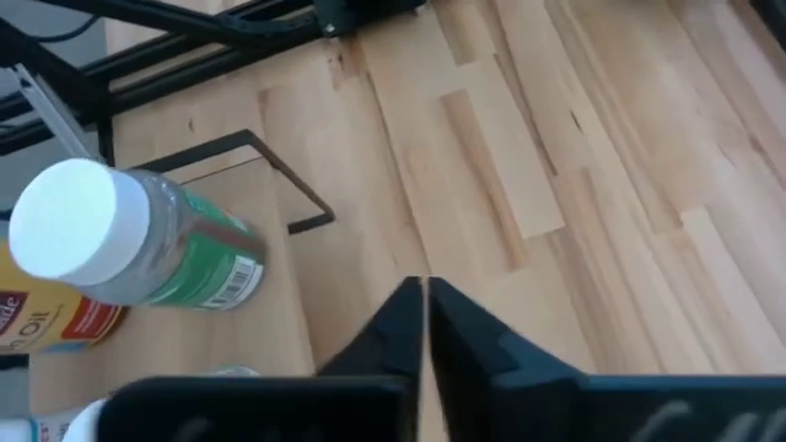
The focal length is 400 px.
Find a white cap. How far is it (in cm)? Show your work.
Pixel: (80, 219)
Opposite edges: (65, 281), (94, 162)
Apparent span = sqrt((94 - 65)^2 + (281 - 162)^2) = 122 px
Actual span: about 4.8 cm
Depth = focal length * actual span / apparent span = 400 * 4.8 / 122 = 15.7 cm
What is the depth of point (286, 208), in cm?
43.0
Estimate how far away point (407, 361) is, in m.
0.062
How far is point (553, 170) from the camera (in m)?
0.391
